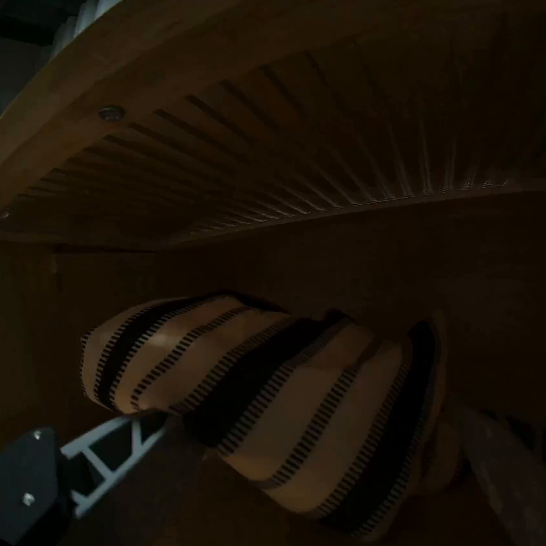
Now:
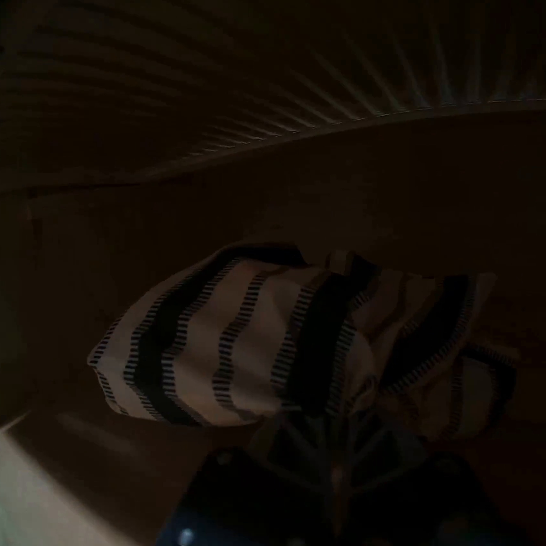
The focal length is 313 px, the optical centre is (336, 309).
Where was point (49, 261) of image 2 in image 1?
[66, 315]
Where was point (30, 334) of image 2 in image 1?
[40, 384]
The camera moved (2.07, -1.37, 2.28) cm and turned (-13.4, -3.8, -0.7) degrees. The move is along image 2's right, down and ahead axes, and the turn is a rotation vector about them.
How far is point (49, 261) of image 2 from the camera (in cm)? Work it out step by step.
Same point in image 1: (66, 315)
Lens distortion: too large to triangulate
Depth by eye ≈ 20.9 cm
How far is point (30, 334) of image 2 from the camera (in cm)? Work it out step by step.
Same point in image 1: (40, 384)
Lens distortion: too large to triangulate
Depth by eye ≈ 19.6 cm
